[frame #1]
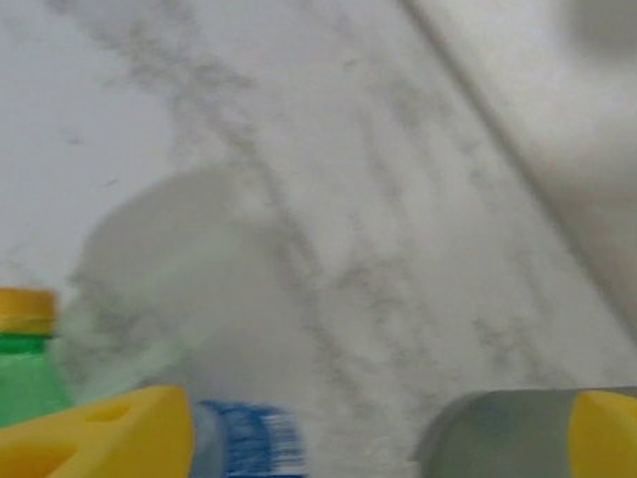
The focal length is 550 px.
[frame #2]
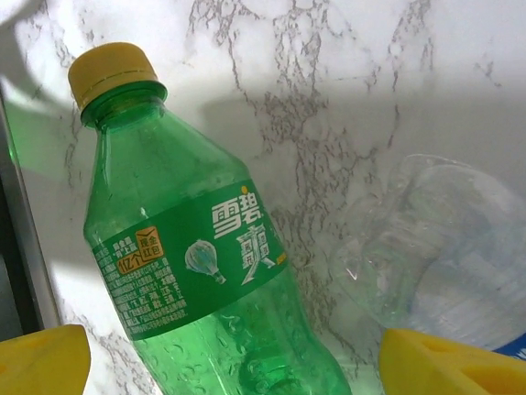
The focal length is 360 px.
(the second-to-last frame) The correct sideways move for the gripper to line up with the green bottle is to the left.
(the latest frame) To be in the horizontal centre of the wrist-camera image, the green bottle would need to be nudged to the right.
